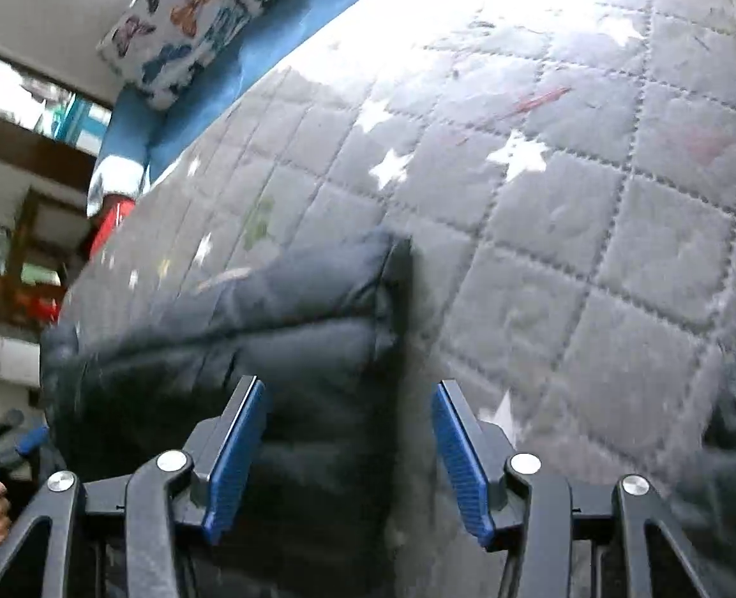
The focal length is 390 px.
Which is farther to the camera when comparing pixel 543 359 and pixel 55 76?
pixel 55 76

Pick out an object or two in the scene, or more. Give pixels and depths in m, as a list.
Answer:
- bedspread (537, 161): 0.122 m

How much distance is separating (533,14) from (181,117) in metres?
1.364

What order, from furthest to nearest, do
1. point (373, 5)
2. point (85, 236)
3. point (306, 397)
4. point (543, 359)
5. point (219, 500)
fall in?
point (85, 236) → point (373, 5) → point (306, 397) → point (543, 359) → point (219, 500)

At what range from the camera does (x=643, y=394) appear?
0.089m

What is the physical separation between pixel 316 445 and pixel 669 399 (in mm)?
118

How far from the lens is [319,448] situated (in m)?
0.135

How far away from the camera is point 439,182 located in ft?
0.473

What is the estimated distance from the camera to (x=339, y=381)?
135 millimetres

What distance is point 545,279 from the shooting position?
114 millimetres

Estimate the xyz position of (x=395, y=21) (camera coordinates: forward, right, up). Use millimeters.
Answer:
(185, 18, 160)

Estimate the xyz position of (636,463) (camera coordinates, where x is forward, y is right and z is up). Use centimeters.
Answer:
(8.5, 7.6, -4.7)

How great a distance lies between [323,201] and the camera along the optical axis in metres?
0.182

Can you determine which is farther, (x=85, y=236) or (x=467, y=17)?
(x=85, y=236)

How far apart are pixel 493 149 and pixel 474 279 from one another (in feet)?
0.167

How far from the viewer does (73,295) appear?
0.580 metres

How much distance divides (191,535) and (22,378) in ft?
13.352

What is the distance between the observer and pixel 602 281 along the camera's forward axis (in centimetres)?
10.3
